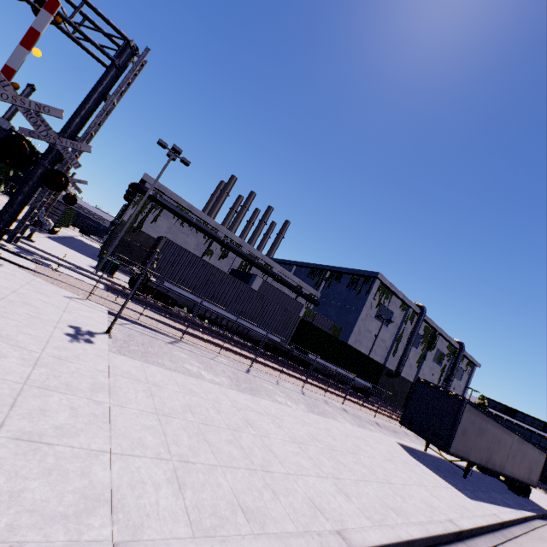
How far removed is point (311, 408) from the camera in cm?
1373

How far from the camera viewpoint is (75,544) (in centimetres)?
239

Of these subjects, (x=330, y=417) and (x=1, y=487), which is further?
(x=330, y=417)

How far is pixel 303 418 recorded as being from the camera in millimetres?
10031

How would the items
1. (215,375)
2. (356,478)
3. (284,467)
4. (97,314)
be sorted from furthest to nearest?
(215,375) > (97,314) > (356,478) > (284,467)

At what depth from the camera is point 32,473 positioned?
2.83 m

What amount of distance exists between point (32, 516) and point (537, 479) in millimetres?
31229

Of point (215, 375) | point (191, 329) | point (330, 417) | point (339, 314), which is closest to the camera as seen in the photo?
point (215, 375)

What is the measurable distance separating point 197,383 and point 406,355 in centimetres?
4241

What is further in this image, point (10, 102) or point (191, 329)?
point (191, 329)

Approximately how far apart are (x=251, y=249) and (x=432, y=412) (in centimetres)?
2872

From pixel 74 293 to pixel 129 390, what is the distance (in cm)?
701

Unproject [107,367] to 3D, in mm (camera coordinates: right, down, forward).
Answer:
(-3640, 2049, 5988)

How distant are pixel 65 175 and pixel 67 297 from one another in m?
4.07

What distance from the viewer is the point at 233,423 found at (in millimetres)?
6496

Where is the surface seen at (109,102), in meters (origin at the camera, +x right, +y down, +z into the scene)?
(-5.63, -5.89, 9.41)

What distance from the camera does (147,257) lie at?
59.1 feet

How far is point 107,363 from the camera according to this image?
6148 mm

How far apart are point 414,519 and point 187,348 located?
9.29 m

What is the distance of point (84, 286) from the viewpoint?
12086mm

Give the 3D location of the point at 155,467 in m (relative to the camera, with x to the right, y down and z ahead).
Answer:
(-1.65, 2.69, 3.80)

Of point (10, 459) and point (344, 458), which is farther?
point (344, 458)

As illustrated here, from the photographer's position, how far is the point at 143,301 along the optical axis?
54.5 feet
